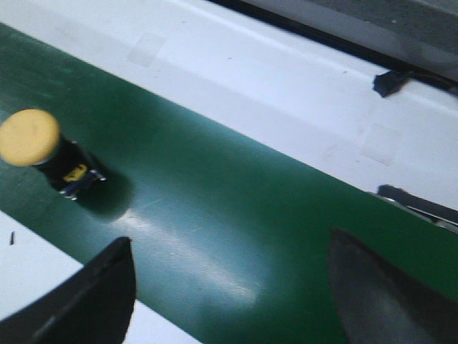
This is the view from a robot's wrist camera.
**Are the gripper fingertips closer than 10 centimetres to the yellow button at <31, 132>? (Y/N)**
N

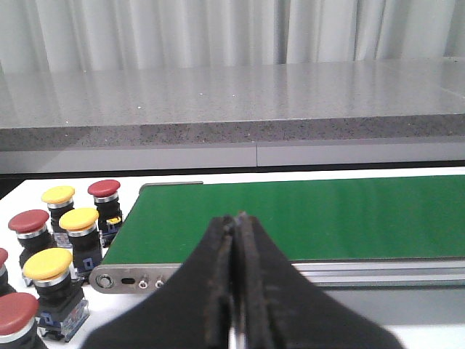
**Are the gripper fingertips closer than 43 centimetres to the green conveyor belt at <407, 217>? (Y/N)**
Y

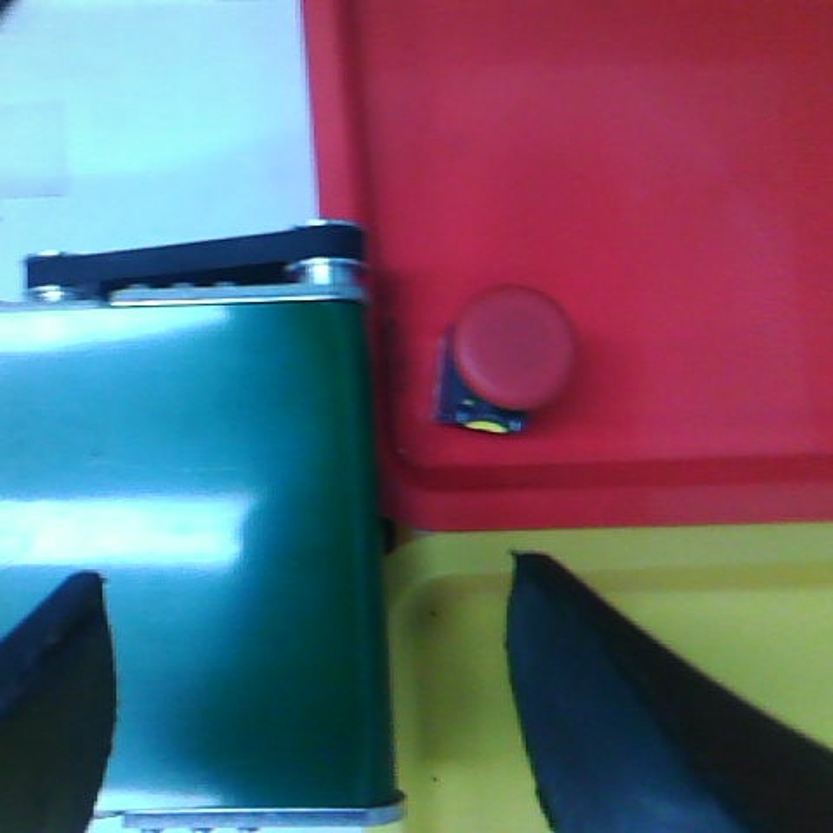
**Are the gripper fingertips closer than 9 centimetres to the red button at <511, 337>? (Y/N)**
N

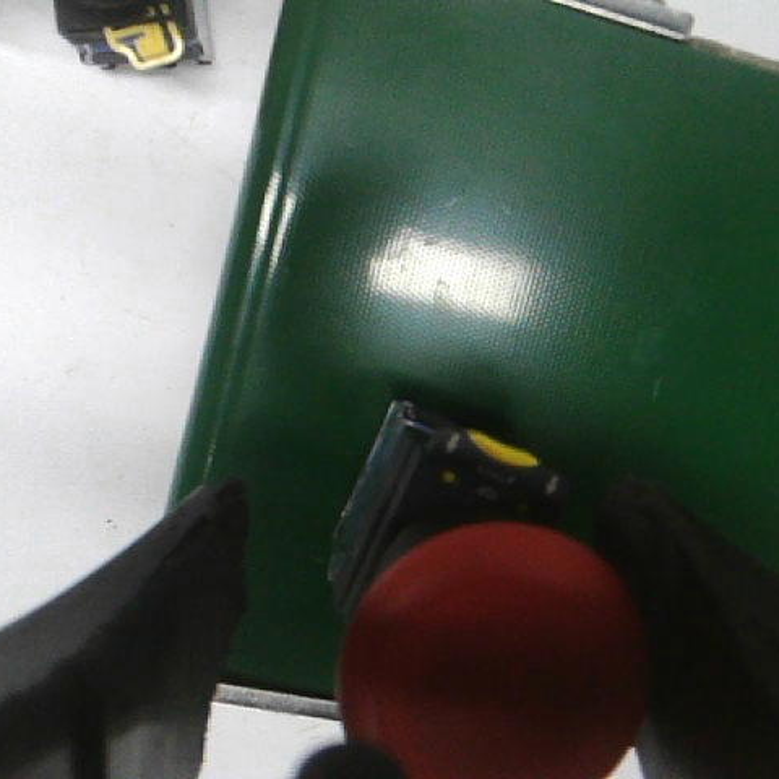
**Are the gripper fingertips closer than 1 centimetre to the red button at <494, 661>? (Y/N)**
N

